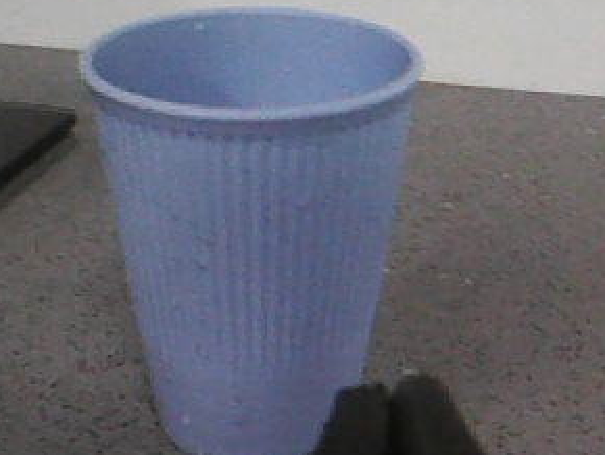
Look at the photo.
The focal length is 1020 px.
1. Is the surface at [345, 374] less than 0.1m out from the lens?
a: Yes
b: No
b
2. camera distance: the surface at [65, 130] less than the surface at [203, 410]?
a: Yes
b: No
b
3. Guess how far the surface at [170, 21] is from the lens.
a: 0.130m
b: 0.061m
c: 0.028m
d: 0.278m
d
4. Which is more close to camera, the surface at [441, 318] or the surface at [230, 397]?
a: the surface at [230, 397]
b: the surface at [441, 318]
a
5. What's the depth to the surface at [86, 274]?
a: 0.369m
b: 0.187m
a
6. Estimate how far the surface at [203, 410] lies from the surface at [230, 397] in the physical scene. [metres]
0.010m
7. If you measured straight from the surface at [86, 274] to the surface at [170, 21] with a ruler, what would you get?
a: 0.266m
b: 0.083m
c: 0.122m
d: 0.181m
c
